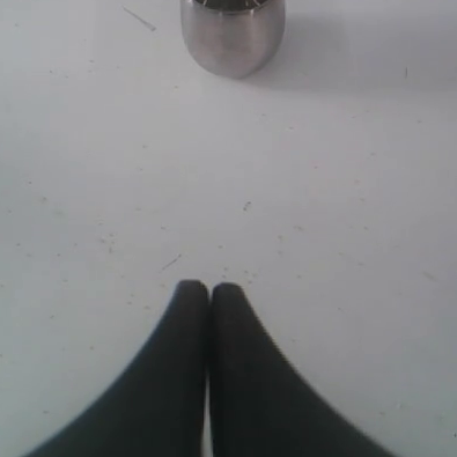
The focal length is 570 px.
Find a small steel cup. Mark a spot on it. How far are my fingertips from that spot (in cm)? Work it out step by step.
Where the fingertips would meet: pixel (212, 333), depth ≈ 12.0 cm
Small steel cup: pixel (233, 0), depth ≈ 41.5 cm
Ahead = object depth − fingertip depth = 41.5 − 12.0 = 29.5 cm
Right of the fingertips ≈ 1.4 cm
Down from the fingertips ≈ -16.4 cm
Straight-line distance = √(ahead² + right² + down²) = √(29.5² + 1.4² + (-16.4)²) = 33.8 cm
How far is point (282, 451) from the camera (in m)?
0.064
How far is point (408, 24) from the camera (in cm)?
43.7
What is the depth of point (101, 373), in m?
0.339
